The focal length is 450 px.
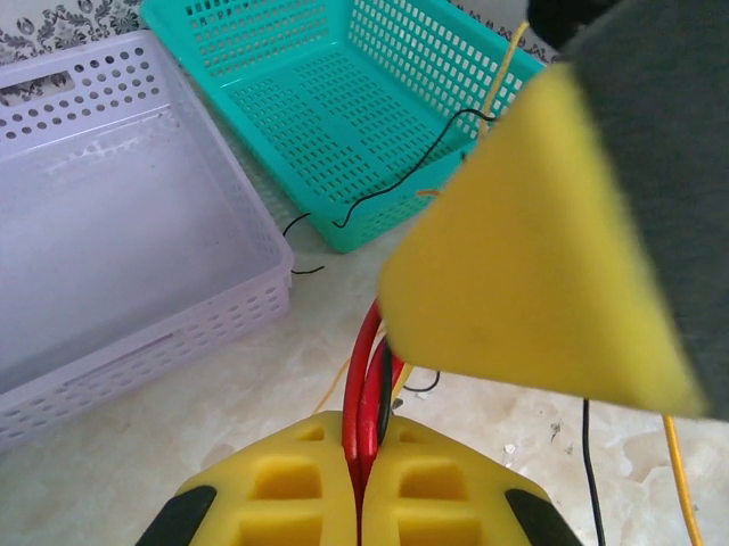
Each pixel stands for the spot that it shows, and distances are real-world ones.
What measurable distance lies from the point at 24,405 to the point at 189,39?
1.292 feet

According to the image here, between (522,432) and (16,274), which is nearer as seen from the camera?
(522,432)

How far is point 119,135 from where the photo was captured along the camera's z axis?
0.480m

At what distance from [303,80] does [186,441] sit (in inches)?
16.56

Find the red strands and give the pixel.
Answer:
(367, 375)

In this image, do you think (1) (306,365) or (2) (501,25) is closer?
(1) (306,365)

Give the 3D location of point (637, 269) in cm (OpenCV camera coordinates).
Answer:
(2.4, -0.1, 3.7)

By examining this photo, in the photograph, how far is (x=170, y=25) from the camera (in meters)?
0.454

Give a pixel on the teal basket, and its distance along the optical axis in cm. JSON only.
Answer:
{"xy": [342, 125], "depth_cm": 49.6}

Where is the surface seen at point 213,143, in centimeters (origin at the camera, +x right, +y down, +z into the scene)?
(-12.4, -11.5, 38.7)

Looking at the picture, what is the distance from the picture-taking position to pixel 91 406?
1.065 feet

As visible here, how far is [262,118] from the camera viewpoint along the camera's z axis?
50.0cm

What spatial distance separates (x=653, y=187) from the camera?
0.038 m

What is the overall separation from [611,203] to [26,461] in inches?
15.69

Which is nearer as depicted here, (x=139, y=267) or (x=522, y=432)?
(x=522, y=432)

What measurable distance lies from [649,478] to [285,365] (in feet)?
0.912

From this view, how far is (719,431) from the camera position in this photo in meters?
0.334

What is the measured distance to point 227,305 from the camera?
0.993ft

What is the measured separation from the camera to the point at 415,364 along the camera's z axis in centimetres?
6.2
